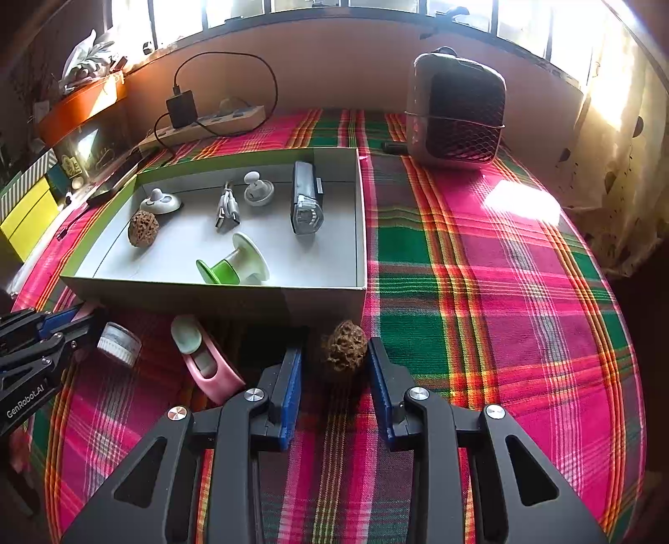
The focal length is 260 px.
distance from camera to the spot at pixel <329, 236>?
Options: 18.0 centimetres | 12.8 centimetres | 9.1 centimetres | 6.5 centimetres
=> 18.0 centimetres
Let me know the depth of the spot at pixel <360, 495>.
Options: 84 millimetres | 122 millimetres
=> 84 millimetres
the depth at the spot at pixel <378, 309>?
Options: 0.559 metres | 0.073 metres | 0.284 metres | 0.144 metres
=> 0.144 metres
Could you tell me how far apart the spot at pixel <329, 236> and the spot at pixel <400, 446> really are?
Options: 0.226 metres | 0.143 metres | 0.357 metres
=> 0.143 metres
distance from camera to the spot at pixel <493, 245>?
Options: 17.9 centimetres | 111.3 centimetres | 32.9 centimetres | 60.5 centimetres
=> 17.9 centimetres
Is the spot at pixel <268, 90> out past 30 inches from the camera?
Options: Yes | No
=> No
